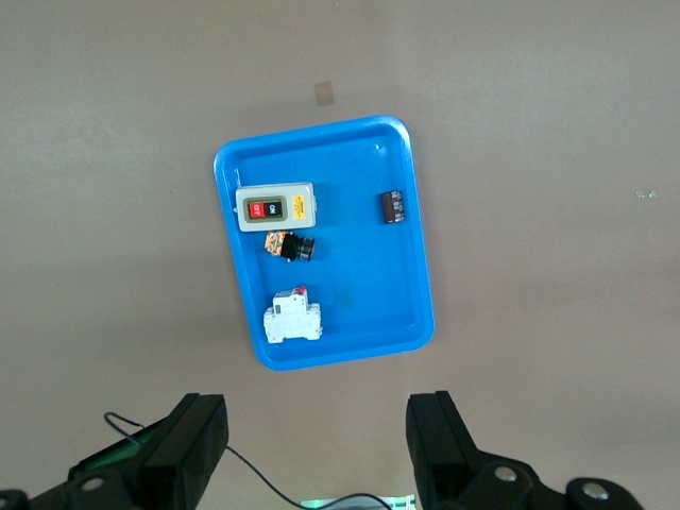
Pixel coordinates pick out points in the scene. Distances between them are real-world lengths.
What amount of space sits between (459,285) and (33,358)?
2.162ft

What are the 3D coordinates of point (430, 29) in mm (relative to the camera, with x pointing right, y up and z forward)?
(114, 302, 535)

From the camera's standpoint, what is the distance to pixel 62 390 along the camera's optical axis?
0.640m

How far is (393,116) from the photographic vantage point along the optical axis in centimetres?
55.8

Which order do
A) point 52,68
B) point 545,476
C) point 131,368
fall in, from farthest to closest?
point 545,476
point 131,368
point 52,68

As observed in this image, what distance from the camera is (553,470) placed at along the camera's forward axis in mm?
677

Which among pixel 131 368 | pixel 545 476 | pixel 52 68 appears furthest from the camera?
pixel 545 476

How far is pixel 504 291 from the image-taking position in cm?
61.1

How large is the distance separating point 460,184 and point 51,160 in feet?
1.873

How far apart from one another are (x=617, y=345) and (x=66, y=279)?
2.755ft

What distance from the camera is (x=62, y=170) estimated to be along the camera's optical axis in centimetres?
57.0

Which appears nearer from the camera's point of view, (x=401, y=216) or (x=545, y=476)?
(x=401, y=216)

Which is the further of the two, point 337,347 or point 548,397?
point 548,397

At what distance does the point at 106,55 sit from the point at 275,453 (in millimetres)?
631

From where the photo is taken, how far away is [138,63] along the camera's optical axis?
1.776ft

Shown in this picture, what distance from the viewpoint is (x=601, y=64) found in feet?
1.789

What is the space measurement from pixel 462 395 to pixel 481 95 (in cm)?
44.7

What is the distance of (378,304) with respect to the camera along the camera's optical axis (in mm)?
613

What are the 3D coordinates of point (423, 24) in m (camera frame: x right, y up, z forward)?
(0.104, 0.306, 0.534)

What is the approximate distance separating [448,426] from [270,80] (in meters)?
0.522

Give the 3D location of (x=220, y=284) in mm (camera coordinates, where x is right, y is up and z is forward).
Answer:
(-181, -36, 605)

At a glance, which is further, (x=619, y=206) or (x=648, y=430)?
(x=648, y=430)

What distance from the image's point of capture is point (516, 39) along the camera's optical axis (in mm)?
538
